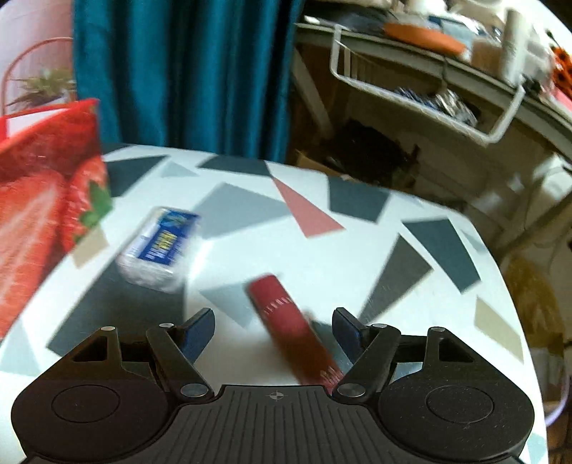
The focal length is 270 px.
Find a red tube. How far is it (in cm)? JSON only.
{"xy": [293, 328], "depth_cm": 16.8}
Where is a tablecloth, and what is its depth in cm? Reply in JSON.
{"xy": [321, 257], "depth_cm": 25.5}
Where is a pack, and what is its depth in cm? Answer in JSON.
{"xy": [157, 250], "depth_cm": 19.7}
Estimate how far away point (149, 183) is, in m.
0.324
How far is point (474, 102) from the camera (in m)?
0.342
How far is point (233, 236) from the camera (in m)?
0.264
